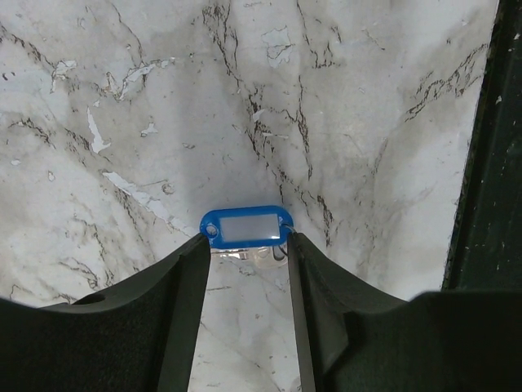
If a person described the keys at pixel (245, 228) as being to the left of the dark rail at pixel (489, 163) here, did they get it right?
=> yes
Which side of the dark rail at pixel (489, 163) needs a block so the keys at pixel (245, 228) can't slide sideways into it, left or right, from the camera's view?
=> left
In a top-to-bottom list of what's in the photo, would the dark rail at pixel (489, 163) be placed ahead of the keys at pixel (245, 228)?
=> yes
